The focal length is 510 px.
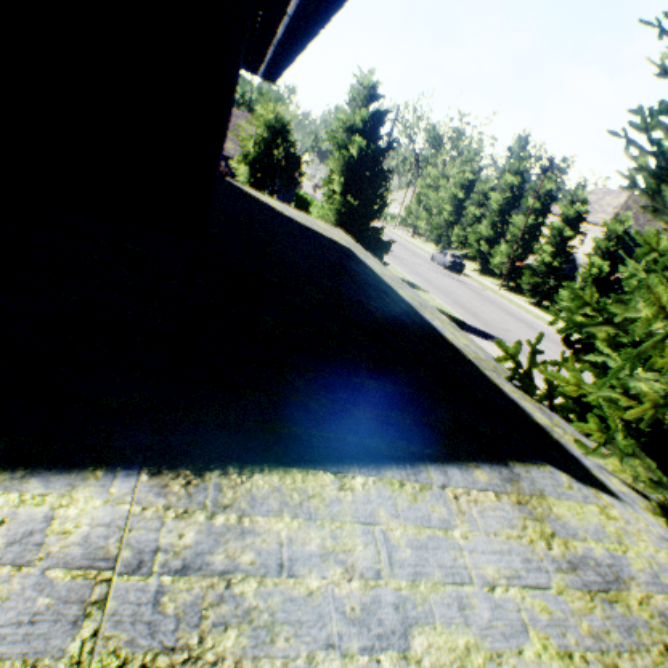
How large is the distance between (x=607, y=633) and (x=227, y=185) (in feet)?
41.3

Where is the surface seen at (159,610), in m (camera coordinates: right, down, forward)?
(-0.73, 1.19, 2.27)

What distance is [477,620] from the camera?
2.66 m

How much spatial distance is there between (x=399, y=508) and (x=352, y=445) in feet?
1.89

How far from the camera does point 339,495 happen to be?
3152 millimetres

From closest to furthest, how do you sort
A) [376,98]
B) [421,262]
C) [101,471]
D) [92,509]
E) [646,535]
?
[92,509]
[101,471]
[646,535]
[376,98]
[421,262]

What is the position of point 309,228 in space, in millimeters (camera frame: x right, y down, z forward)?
(-574, -2812, 13982)

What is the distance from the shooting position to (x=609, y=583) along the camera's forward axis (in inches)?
125

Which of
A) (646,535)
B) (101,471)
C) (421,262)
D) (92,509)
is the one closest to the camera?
(92,509)

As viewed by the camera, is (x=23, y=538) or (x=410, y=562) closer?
(x=23, y=538)

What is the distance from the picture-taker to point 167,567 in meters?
2.45

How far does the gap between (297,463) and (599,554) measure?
7.21ft

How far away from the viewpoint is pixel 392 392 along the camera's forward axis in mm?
4354

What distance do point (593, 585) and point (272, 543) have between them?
209 centimetres

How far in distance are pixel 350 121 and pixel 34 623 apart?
86.5 ft

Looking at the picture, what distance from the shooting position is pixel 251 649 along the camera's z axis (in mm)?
2232

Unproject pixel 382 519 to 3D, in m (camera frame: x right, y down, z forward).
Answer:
(0.31, 1.13, 3.08)

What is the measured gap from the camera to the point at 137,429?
314 centimetres

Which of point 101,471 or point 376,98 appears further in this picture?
point 376,98

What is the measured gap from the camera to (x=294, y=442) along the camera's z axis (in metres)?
3.45

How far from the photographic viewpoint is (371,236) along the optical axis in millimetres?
27282

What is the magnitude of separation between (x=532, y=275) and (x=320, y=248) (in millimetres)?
35672

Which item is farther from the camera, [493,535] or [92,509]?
[493,535]
